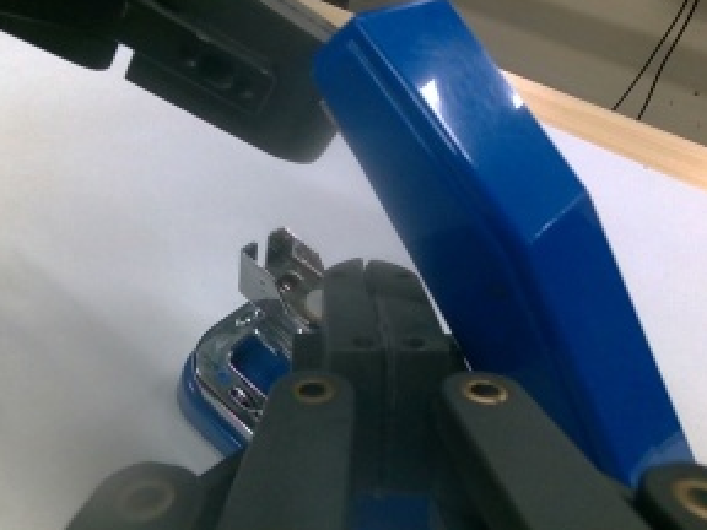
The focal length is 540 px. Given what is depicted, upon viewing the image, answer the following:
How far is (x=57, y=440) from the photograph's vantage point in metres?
0.128

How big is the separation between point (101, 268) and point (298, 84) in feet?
0.372

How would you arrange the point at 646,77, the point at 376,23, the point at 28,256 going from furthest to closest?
1. the point at 646,77
2. the point at 28,256
3. the point at 376,23

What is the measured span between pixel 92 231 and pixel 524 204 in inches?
6.35

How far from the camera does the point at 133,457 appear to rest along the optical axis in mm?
127

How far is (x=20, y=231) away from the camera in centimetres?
18.0

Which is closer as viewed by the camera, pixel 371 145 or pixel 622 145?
pixel 371 145

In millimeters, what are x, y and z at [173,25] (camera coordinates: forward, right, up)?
(82, -28, 38)

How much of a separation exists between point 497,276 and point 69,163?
0.200 meters

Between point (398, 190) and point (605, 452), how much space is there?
0.047 metres

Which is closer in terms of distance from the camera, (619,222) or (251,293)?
(251,293)

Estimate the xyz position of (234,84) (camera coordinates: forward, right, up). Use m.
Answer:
(0.090, -0.020, 0.031)

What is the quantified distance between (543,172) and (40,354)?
140 mm

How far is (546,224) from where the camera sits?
73 mm

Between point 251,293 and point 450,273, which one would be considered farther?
point 251,293

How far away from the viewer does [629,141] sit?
332mm

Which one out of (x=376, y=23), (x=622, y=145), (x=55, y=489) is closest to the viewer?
(x=376, y=23)

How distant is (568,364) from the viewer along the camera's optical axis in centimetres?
7.4

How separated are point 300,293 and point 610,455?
2.64 inches

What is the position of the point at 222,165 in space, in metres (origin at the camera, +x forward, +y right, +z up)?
(0.224, -0.056, 0.042)

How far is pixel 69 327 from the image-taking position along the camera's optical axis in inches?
6.02

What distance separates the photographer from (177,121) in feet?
0.807

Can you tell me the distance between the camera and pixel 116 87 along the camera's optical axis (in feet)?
0.870
